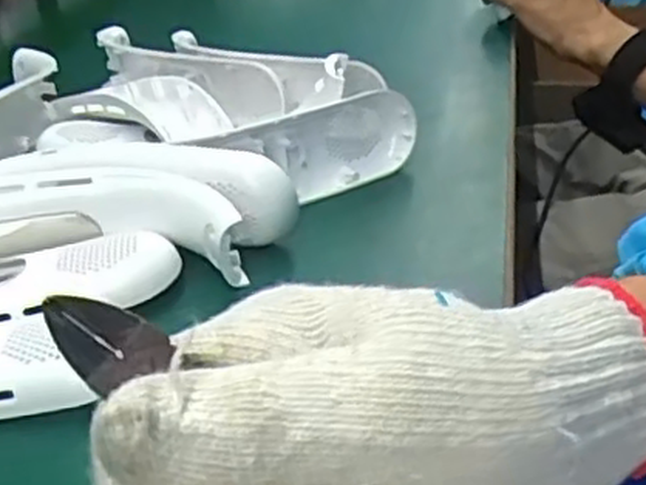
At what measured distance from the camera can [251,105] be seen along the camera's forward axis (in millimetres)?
602

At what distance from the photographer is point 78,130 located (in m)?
0.561

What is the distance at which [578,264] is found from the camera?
31.52 inches

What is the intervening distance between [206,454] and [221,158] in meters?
0.275

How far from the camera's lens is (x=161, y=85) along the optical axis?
1.913 ft

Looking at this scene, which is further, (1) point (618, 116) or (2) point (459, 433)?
(1) point (618, 116)

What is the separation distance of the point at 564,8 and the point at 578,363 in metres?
0.567

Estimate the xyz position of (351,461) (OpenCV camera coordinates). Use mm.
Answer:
(6, 47, 187)

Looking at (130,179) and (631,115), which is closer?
(130,179)

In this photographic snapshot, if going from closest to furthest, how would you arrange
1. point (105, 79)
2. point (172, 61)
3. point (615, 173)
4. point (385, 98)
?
point (385, 98)
point (172, 61)
point (105, 79)
point (615, 173)

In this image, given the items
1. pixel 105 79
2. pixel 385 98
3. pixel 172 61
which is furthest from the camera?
pixel 105 79

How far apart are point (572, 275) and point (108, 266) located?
1.700ft

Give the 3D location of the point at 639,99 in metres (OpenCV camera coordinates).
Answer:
(0.261, -0.118, 0.701)

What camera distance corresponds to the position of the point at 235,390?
0.189 meters

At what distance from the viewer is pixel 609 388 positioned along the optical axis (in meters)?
0.213

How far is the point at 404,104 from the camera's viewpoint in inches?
20.29

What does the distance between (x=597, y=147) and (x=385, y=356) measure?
0.816 m

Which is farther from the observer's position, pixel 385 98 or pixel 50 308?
pixel 385 98

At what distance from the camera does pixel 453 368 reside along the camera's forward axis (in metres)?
0.193

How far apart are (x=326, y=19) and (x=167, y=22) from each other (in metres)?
0.193

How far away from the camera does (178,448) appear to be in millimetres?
181

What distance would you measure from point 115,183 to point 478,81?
358 mm

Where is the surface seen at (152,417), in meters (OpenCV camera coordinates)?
(-0.034, 0.035, 0.178)
